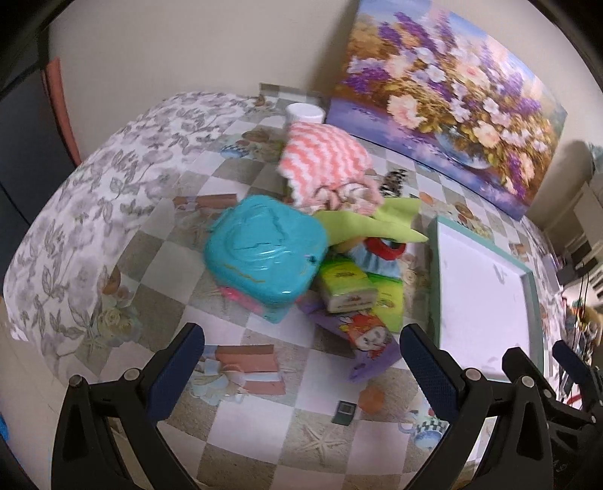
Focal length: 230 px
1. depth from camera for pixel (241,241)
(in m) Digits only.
0.16
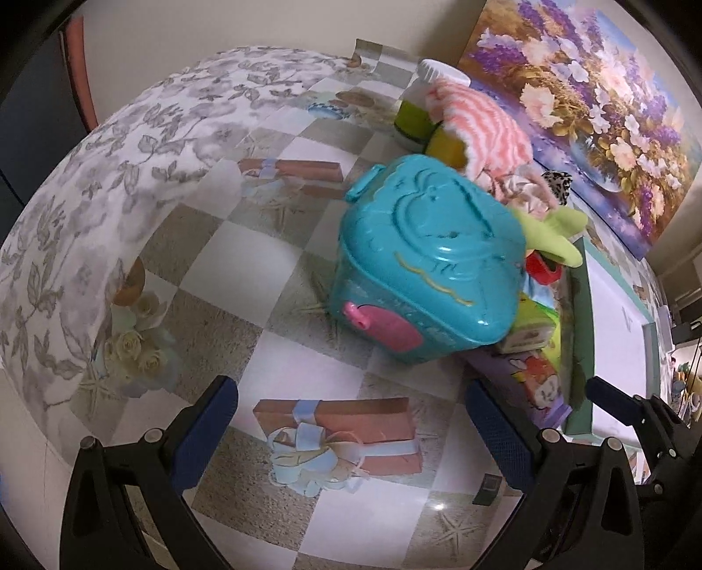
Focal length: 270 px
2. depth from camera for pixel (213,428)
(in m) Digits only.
0.08
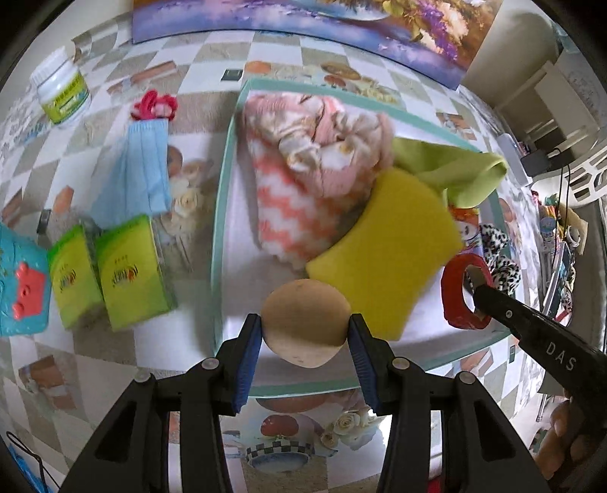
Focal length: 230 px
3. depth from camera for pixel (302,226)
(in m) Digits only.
0.15
